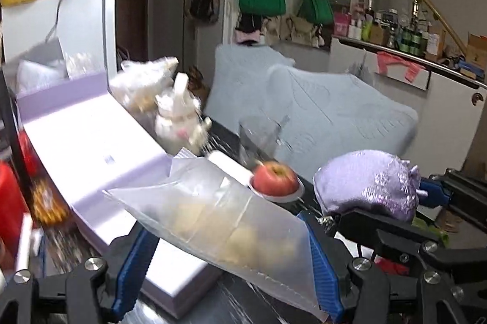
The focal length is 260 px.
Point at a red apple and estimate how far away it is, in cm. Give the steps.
Pixel: (273, 178)
Edge pixels: (252, 179), (297, 179)
Span in pixels = 297 - 252 = 45 px
Physical span ≈ 7.7 cm
Depth = focal length × physical span / span in pixels = 260 × 7.7 / 45 = 44.5 cm
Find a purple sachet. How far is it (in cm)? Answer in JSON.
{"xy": [377, 182], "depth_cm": 11.1}
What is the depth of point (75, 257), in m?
0.326
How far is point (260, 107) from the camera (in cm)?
95.8
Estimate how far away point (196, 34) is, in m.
2.568
